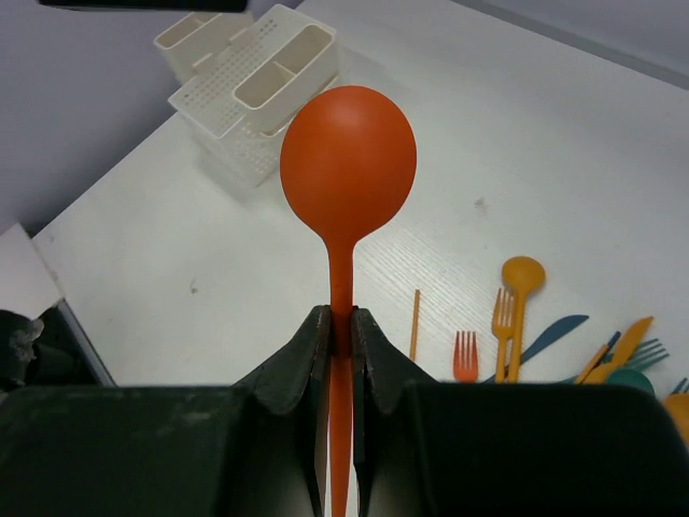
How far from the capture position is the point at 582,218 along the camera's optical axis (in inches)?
17.40

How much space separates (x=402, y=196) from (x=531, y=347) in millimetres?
337

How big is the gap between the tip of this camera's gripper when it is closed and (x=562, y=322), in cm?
33.3

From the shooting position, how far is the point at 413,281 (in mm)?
458

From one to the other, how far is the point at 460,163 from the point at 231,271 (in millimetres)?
306

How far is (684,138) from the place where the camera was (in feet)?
1.487

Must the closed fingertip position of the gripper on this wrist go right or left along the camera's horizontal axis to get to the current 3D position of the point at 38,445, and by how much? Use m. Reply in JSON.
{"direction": "left", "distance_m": 0.023}

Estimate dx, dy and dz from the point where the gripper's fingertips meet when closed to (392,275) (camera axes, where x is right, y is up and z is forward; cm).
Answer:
(5.7, 0.1, 31.8)

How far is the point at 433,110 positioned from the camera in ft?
1.814

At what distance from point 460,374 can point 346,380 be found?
299mm

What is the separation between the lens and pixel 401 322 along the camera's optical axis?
1.448ft

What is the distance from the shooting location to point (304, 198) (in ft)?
0.399

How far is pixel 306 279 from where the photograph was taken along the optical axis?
0.490 m

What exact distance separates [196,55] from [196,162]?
150 mm

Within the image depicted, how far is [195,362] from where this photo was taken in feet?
1.569

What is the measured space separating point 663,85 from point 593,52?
9.7cm

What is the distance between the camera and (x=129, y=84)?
25.16 inches

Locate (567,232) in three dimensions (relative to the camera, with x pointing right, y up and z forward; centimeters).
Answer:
(23.7, 2.6, 44.0)

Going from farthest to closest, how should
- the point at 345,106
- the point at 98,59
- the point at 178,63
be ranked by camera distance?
the point at 98,59, the point at 178,63, the point at 345,106

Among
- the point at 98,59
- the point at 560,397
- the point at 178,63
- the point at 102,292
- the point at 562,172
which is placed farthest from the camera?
the point at 98,59

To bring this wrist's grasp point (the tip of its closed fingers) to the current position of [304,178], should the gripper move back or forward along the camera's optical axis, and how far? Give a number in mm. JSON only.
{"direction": "back", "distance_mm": 29}

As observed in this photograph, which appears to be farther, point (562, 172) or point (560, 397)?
point (562, 172)

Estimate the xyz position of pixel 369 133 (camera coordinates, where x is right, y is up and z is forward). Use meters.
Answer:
(0.008, 0.034, 0.116)

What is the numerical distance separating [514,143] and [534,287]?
0.609 feet

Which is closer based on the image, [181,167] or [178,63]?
[178,63]

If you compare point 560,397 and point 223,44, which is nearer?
point 560,397

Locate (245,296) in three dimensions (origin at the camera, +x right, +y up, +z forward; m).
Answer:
(-0.112, -0.047, 0.500)
